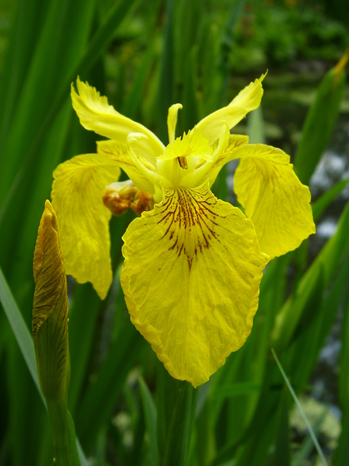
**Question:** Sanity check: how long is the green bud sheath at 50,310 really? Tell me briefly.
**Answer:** Best guess, 58 millimetres.

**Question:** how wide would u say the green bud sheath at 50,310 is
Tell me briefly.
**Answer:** Looks like 10 millimetres.

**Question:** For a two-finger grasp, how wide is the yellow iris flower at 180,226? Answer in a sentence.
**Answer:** I'd estimate 78 millimetres.

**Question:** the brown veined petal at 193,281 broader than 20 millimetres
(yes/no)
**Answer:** yes

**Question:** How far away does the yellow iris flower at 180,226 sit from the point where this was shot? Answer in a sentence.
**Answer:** I'd say 230 millimetres.

